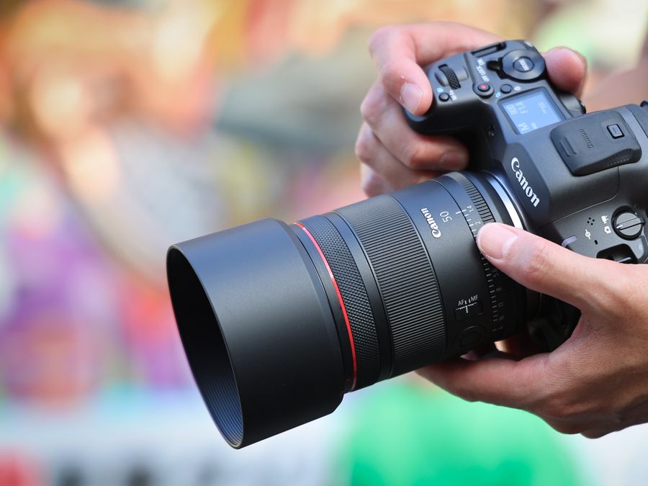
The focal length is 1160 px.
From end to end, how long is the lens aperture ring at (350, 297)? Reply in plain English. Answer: Tip to tip, the lens aperture ring at (350, 297) measures about 7.4 cm.
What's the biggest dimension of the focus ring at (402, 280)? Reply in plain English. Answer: Tip to tip, the focus ring at (402, 280) measures about 7.5 cm.
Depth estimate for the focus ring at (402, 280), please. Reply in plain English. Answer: From the viewpoint of this photo, the focus ring at (402, 280) is 49.6 cm away.
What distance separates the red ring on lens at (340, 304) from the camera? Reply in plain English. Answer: From the viewpoint of this photo, the red ring on lens at (340, 304) is 48.6 cm away.
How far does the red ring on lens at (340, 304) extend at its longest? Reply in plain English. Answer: The actual length of the red ring on lens at (340, 304) is close to 7.1 cm.
